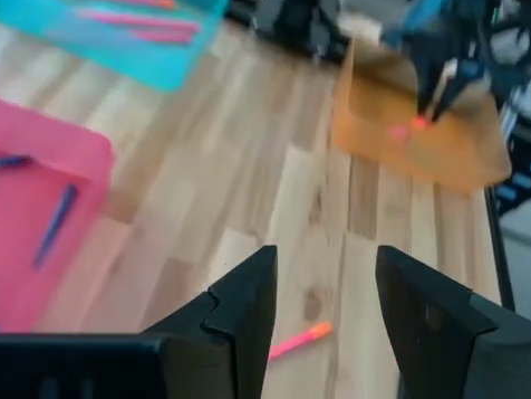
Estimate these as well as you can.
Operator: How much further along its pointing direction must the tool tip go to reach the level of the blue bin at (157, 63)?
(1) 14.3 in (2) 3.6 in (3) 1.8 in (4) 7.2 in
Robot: 1
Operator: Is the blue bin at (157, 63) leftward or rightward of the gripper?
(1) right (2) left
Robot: 2
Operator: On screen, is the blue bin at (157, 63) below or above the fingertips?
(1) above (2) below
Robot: 1
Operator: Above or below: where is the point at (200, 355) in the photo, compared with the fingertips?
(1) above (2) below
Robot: 2
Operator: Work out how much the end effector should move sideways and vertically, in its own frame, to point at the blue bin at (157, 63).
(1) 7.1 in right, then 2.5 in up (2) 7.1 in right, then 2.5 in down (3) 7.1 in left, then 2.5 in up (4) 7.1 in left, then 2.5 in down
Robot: 3
